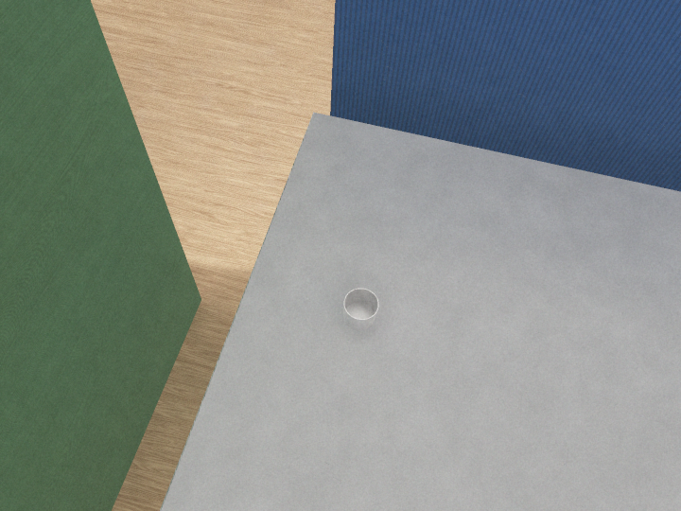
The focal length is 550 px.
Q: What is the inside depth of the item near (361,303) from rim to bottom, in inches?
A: 1.3
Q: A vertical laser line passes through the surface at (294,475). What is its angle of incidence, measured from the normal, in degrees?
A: 0
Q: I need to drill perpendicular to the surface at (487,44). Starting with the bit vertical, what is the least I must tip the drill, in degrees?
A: 90
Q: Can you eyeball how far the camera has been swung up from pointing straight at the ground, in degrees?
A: 31
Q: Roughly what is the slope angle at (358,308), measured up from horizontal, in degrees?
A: 0
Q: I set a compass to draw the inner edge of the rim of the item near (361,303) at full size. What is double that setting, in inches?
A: 1.6
